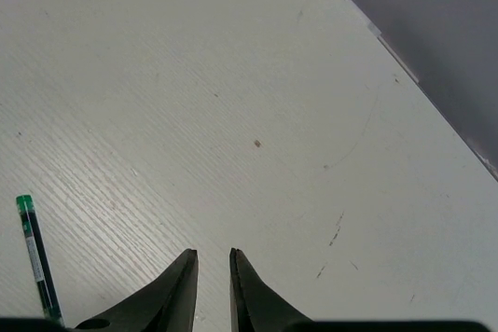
Distance of the green-capped pen from the lens (inches)?
Approximately 9.6 inches.

Do I correct left or right to get aligned with the green-capped pen?
Left, judging by the image.

